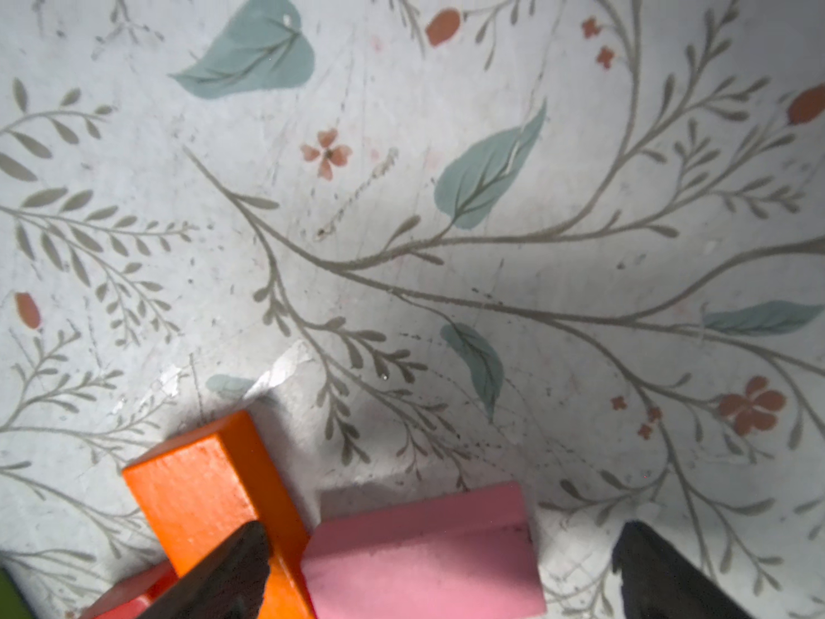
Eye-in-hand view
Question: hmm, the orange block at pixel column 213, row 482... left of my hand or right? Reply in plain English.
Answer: In the photo, the orange block at pixel column 213, row 482 is found to the left of the gripper.

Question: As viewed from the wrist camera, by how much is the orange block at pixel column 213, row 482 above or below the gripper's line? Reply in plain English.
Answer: In the wrist view, the vertical jog that puts the tool tip in line with the orange block at pixel column 213, row 482 is 1.4 cm up.

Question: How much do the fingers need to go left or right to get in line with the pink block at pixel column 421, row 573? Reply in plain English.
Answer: The side-to-side move that centers the gripper on the pink block at pixel column 421, row 573 is 0.8 cm to the left.

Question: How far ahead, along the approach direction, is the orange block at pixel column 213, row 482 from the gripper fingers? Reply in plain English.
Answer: The orange block at pixel column 213, row 482 lies ahead of the gripper tips, along the gripper axis, by 0.5 cm.

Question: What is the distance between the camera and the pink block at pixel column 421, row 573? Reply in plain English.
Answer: Along the camera's viewing axis, the pink block at pixel column 421, row 573 is 9.6 cm out.

